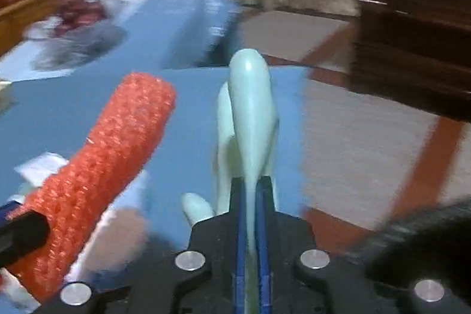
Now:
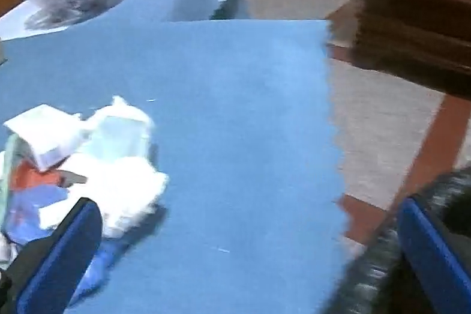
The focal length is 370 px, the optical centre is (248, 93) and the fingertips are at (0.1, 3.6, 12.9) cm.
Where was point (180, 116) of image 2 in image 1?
[172, 165]
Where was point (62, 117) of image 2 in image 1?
[66, 164]
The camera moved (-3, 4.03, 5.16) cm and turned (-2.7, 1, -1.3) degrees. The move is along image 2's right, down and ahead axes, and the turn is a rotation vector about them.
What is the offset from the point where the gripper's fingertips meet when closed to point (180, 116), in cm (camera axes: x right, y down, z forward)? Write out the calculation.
Same point in image 1: (172, 165)
Lens distortion: too large to triangulate
Estimated depth: about 38.6 cm
Right of the camera: about -7.3 cm
Down from the camera: about 2.5 cm
From the fingertips = (right, down, depth) - fingertips = (-7.3, 2.5, 38.6) - (0.1, 3.6, 12.9) = (-7.4, -1.1, 25.7) cm
Between the fingers? no
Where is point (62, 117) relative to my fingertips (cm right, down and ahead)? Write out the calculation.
Same point in image 1: (66, 164)
Lens distortion: too large to triangulate
Estimated depth: about 32.5 cm
Right of the camera: about -18.1 cm
Down from the camera: about 2.4 cm
From the fingertips = (right, down, depth) - fingertips = (-18.1, 2.4, 32.5) - (0.1, 3.6, 12.9) = (-18.2, -1.2, 19.6) cm
Between the fingers? no
